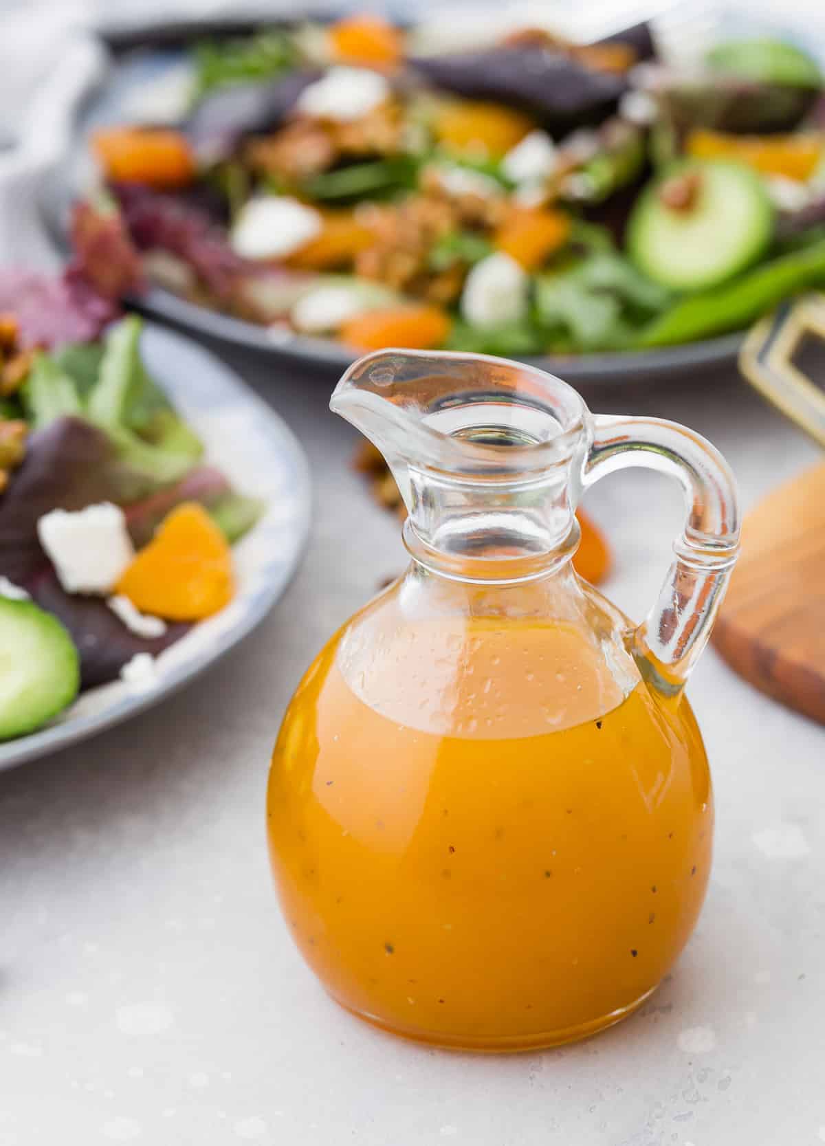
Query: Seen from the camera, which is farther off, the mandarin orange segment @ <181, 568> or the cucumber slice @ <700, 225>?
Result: cucumber slice
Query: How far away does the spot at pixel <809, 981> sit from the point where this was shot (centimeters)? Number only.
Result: 41.2
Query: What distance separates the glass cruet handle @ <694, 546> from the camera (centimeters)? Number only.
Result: 37.4
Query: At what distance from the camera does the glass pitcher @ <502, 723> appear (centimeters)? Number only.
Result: 37.1
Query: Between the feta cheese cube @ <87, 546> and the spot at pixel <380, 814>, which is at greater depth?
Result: feta cheese cube @ <87, 546>
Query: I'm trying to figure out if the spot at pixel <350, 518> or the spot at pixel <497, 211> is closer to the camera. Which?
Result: spot at pixel <350, 518>
